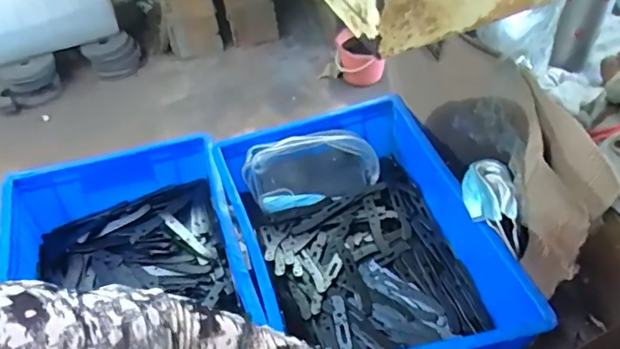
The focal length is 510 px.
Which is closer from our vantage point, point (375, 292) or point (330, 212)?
point (375, 292)

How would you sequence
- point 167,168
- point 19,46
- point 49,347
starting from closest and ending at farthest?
point 49,347 < point 167,168 < point 19,46

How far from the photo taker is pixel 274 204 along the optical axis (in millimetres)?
788

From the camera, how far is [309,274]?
70.3 cm

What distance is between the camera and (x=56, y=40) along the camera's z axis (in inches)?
78.27

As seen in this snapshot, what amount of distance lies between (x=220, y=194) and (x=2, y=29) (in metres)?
1.591

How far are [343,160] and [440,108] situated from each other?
173mm

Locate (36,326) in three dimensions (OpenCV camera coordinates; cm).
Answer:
(-11.7, 6.5, 21.9)

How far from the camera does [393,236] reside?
2.457 feet

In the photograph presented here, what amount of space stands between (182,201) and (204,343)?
1.882ft

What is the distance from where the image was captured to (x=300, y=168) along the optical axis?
0.787m

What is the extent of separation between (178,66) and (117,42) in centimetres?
27.1

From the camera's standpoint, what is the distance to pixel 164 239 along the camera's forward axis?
0.780m

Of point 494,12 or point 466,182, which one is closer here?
point 494,12

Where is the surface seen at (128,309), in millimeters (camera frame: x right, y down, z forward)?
(-99, 73, 278)

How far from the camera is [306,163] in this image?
2.591 ft

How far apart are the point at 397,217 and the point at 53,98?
6.070ft

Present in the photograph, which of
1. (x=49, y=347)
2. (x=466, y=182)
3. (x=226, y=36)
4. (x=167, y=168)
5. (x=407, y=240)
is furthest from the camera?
(x=226, y=36)

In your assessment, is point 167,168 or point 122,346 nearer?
point 122,346

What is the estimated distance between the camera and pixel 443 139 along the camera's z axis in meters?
0.733

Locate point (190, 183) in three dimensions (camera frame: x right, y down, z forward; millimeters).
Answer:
(-195, 15, 837)

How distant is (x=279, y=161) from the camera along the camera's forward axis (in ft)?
2.564

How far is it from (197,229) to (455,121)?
1.335ft
